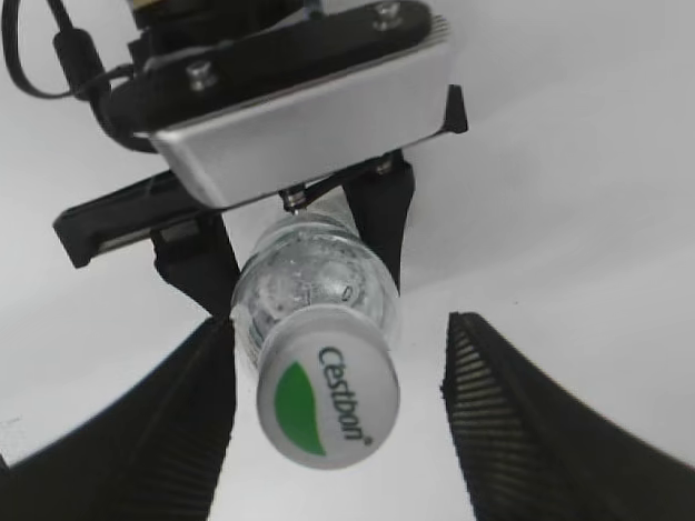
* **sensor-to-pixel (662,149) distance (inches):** 10.7
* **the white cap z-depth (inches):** 4.4
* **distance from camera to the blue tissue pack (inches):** No blue tissue pack visible.
